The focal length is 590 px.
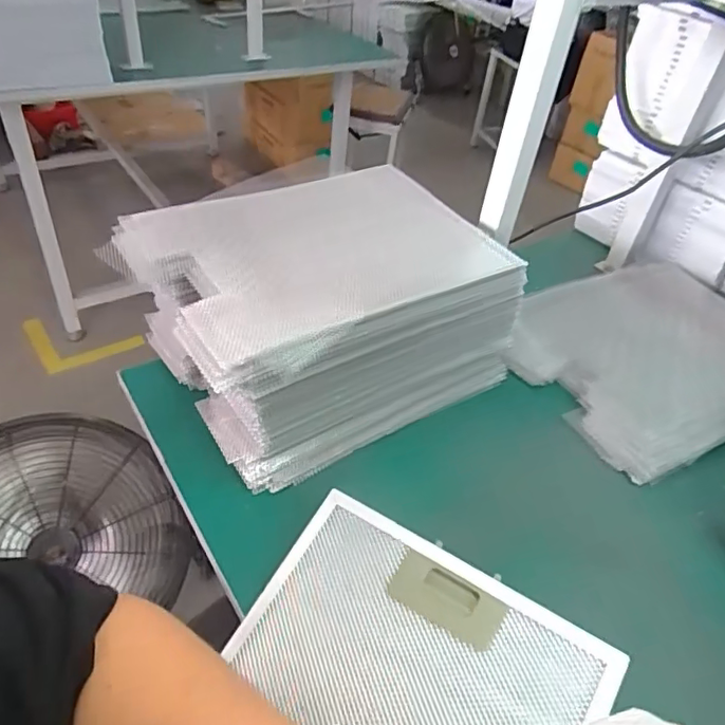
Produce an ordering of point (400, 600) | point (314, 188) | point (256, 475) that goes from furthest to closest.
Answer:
point (314, 188) > point (256, 475) > point (400, 600)

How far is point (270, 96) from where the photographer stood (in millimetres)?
2650

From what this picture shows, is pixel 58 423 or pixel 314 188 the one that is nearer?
pixel 314 188

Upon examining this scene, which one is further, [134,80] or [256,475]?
[134,80]

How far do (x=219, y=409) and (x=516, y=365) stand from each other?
35.9cm

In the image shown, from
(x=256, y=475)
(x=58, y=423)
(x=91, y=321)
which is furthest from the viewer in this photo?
(x=91, y=321)

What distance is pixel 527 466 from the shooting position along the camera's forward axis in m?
0.72

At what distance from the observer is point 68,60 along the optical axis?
1.38m

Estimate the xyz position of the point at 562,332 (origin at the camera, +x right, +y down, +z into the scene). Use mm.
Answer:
(253, -38, 741)

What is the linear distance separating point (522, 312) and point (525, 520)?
0.840 ft

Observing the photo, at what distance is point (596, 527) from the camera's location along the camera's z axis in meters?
0.67

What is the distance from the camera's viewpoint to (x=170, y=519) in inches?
40.88

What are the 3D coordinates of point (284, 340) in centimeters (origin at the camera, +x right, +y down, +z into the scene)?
(-6.5, -1.8, 49.5)

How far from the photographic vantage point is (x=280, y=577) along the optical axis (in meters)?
0.49

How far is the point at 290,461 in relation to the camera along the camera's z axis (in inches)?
22.56

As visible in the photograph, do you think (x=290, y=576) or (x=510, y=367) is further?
(x=510, y=367)

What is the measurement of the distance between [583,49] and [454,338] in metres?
2.25

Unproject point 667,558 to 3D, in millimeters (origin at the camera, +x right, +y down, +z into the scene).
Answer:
(321, 206, 618)

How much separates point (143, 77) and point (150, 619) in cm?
142.1

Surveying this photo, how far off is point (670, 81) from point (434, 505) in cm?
67.3

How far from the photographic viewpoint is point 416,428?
0.76 metres

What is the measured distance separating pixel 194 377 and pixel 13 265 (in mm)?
2004

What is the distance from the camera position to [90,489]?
1037 millimetres
